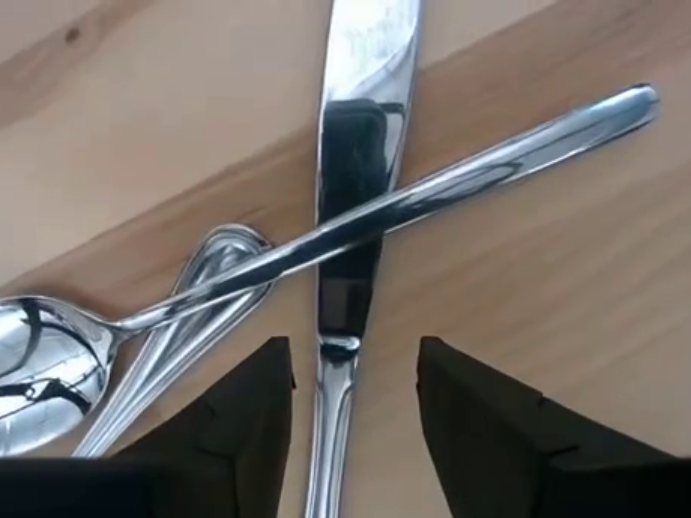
Operator: In the camera image, which way does the gripper travel when it goes straight from the fork at (159,358) over to the spoon at (274,255): left or right?
Robot: right
Operator: If you average the pixel positions of the spoon at (274,255) and the fork at (159,358), is the result to the right or left of the fork at (159,358)?
Robot: right
Operator: Moving your eyes upward from the bottom of the picture, which do you hit first: the fork at (159,358) or the spoon at (274,255)?
Robot: the fork
